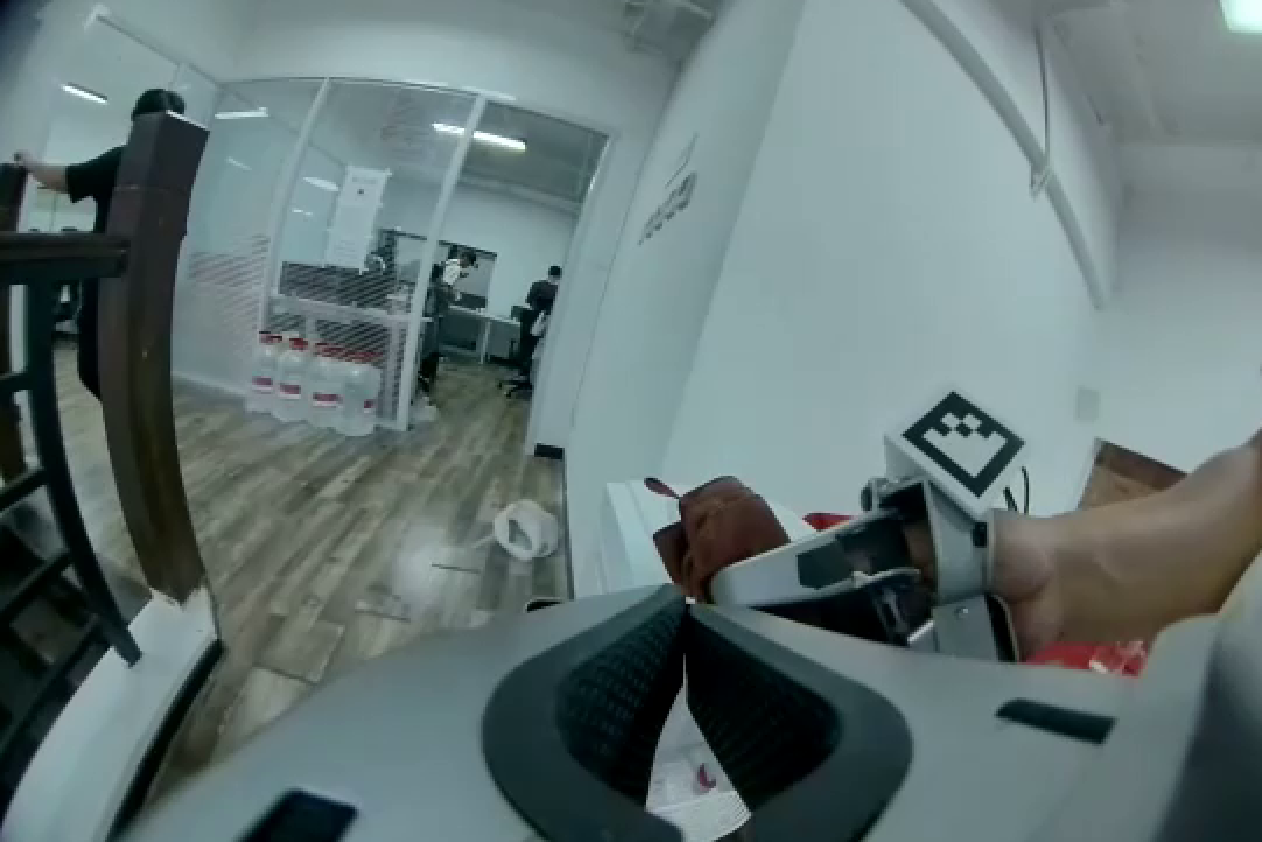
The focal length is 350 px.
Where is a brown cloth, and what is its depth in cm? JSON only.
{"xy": [724, 525], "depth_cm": 20.2}
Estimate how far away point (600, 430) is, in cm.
126.8
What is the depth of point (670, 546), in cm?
22.1
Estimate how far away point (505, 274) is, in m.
4.34
